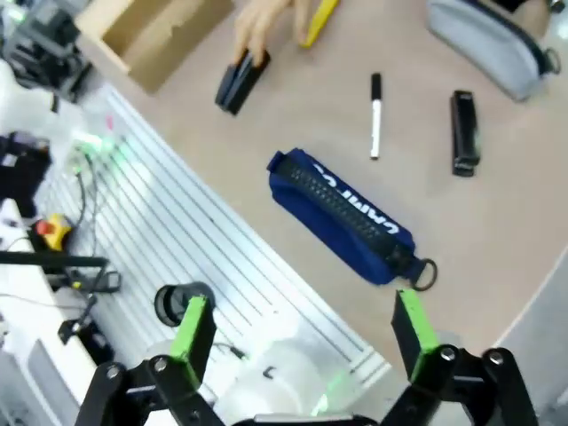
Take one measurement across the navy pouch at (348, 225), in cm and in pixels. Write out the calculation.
True span ≈ 8.4 cm
Edges: (331, 249), (368, 200)
Apparent span = sqrt((368 - 331)^2 + (249 - 200)^2) = 61 px
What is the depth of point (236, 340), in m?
0.616
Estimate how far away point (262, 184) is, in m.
0.487
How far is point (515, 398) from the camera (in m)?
0.068
